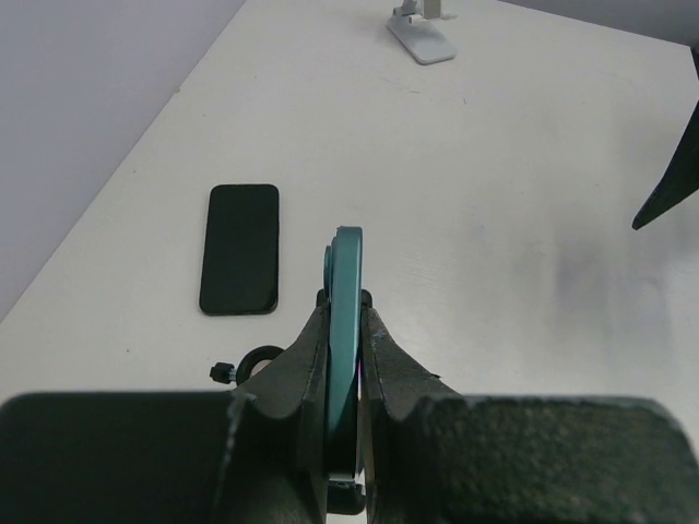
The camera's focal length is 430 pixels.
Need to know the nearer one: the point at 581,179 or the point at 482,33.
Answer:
the point at 581,179
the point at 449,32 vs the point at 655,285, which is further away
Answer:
the point at 449,32
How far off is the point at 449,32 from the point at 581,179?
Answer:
31.4 centimeters
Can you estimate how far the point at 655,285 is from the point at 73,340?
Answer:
56.8 centimeters
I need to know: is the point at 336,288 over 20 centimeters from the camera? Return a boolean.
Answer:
false
